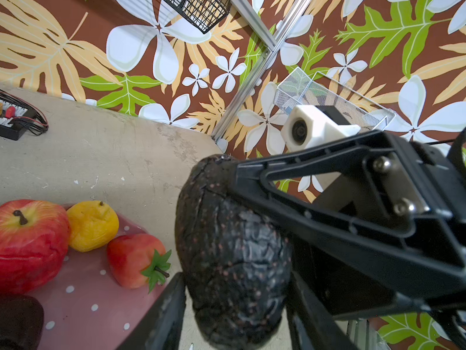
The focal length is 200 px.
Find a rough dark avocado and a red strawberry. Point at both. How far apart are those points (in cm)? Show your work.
Rough dark avocado: pixel (235, 253), depth ≈ 7.1 cm
Red strawberry: pixel (137, 255), depth ≈ 22.6 cm
Difference in the image plane ≈ 12.9 cm
Depth difference = 22.6 - 7.1 = 15.5 cm
Distance = √(difference in the image plane² + depth difference²) = √(12.9² + 15.5²) = 20.2 cm
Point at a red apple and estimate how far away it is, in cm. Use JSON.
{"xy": [13, 246], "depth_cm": 15.5}
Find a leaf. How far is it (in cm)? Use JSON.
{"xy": [128, 97], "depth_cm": 54.4}
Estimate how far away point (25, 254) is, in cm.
16.0
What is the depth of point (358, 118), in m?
0.562
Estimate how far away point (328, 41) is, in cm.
62.0
